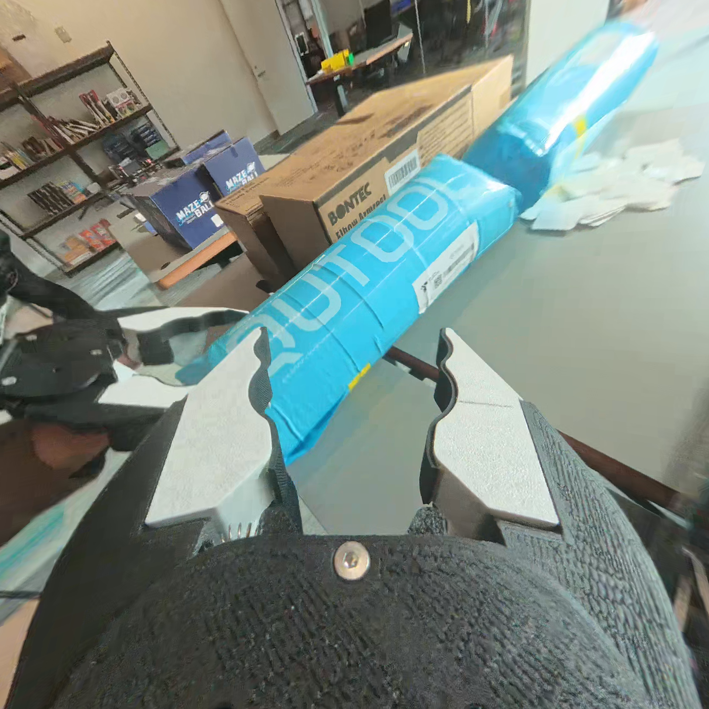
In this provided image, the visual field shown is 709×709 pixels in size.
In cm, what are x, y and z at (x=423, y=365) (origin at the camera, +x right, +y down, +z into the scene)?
(7.3, 1.2, 31.4)

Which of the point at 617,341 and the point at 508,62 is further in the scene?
the point at 508,62

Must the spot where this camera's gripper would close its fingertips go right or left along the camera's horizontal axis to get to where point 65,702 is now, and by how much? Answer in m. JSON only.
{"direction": "left", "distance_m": 0.037}

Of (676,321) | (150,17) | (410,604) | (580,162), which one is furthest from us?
(150,17)

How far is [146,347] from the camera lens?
9.47 inches

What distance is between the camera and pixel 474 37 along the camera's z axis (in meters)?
3.530

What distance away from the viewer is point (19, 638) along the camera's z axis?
100.6 cm

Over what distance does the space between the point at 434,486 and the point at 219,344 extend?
220mm

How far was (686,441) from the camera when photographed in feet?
0.661

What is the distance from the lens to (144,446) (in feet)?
0.248

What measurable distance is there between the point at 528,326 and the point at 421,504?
0.203 metres

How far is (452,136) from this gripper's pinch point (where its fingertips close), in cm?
38.6

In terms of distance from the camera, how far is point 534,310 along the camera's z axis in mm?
309

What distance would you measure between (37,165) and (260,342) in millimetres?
5811

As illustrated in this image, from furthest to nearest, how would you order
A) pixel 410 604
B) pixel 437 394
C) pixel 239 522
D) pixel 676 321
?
1. pixel 676 321
2. pixel 437 394
3. pixel 239 522
4. pixel 410 604

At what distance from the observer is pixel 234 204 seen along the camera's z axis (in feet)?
1.524

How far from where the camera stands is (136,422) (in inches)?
7.13

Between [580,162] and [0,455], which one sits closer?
[0,455]

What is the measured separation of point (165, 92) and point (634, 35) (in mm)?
6480

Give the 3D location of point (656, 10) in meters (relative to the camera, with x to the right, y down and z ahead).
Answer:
(3.052, -3.482, 3.011)

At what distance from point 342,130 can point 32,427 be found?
496mm

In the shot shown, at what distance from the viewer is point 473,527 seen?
0.214 feet

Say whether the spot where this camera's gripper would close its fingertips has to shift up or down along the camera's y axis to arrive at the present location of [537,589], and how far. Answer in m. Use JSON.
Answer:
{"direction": "down", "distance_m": 0.051}

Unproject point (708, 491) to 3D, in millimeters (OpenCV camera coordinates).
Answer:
(204, 79, 171)

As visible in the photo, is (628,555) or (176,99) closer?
(628,555)

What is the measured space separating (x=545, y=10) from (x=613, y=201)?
3532 millimetres

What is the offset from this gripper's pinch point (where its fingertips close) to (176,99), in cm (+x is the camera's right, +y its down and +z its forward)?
(-283.1, -404.7, 458.4)
